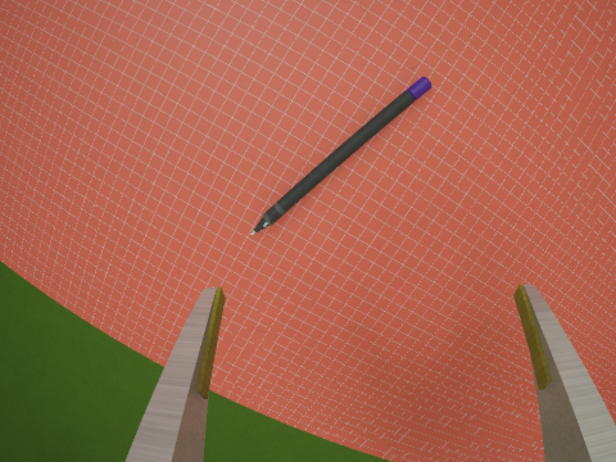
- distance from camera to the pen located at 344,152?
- about 208 millimeters
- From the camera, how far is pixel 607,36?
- about 183 millimeters
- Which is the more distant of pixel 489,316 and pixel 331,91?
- pixel 489,316
